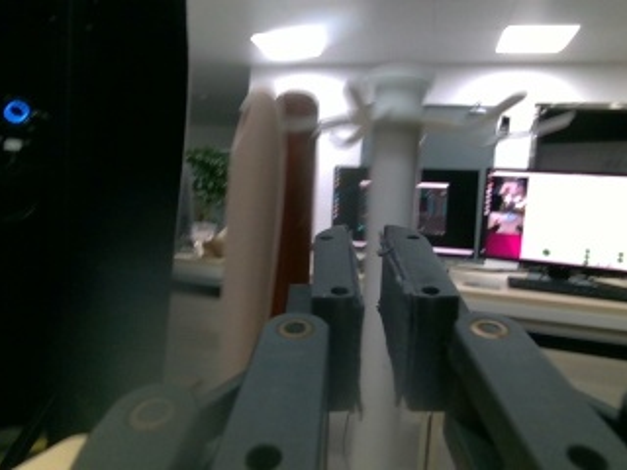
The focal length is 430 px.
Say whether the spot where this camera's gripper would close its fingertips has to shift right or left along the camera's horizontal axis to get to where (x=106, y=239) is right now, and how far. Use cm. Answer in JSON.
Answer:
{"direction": "left", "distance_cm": 67.2}

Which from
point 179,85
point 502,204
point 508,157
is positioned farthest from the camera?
point 508,157

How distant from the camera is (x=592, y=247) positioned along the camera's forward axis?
59.66 inches

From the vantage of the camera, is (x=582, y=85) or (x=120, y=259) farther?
(x=582, y=85)

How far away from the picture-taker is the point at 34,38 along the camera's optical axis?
1.297 metres

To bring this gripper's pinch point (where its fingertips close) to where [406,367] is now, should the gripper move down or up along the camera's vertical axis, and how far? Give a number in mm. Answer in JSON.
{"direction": "down", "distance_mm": 18}

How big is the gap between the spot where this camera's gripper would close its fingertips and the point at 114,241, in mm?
1416

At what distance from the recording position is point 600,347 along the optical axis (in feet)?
3.081

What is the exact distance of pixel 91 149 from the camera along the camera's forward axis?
1376 millimetres

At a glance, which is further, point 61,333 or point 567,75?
point 567,75

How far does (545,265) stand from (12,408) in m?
1.925

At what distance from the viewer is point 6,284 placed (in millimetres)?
1345

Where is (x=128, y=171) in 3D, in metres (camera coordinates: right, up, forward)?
(-0.578, 0.200, 1.349)

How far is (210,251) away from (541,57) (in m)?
4.301

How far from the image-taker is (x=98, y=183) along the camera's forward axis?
1.381 meters

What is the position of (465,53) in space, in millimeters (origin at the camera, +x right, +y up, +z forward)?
(1568, 1870, 4315)

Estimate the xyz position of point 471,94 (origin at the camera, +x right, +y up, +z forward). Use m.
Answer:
(1.725, 1.531, 4.576)

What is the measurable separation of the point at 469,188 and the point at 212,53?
381.6 cm

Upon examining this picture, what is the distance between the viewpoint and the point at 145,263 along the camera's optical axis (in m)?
1.344

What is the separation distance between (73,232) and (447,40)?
3895 millimetres

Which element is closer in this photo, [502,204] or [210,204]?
[502,204]

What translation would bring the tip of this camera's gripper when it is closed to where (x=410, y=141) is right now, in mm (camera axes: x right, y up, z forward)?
(23, 40, 42)

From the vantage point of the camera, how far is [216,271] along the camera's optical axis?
4.940 ft

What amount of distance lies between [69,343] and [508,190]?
5.371ft

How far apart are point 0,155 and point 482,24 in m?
3.858

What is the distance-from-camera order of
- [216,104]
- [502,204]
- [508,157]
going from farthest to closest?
[216,104] > [508,157] > [502,204]

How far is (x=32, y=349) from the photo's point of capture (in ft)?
4.731
